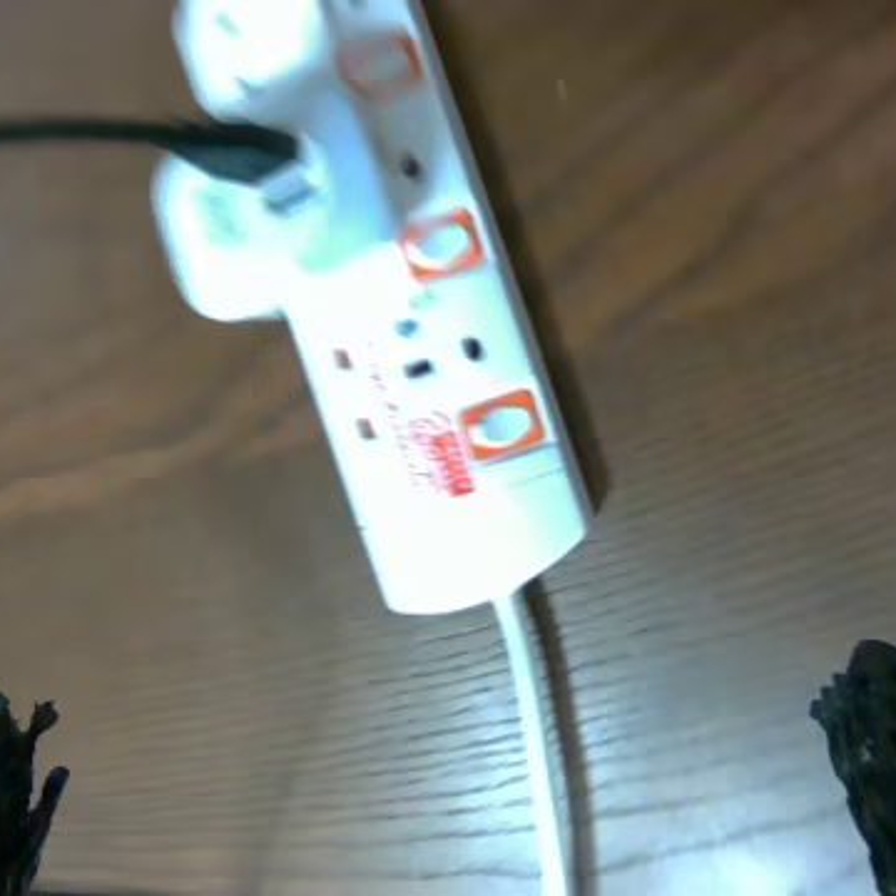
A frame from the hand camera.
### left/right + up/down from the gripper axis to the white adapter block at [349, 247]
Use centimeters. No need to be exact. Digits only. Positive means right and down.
-1, -3

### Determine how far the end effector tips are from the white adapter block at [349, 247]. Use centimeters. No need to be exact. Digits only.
14

